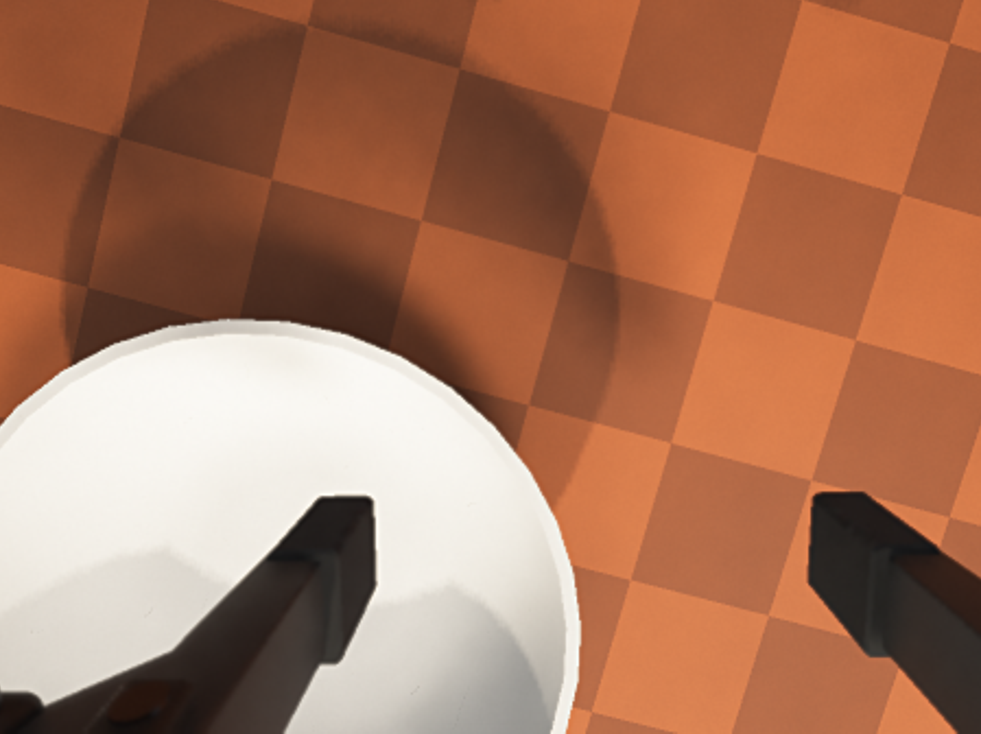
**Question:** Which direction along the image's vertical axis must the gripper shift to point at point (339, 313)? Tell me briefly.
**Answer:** Up, in the camera frame.

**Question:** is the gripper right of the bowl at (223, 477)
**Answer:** yes

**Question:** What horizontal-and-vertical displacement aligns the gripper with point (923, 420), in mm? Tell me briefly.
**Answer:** Approximately 94 mm right and 5 mm up.

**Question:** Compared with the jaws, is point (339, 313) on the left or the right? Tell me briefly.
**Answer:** Left, as far as I can tell.

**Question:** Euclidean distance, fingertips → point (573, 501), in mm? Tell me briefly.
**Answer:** My estimate: 56 mm.

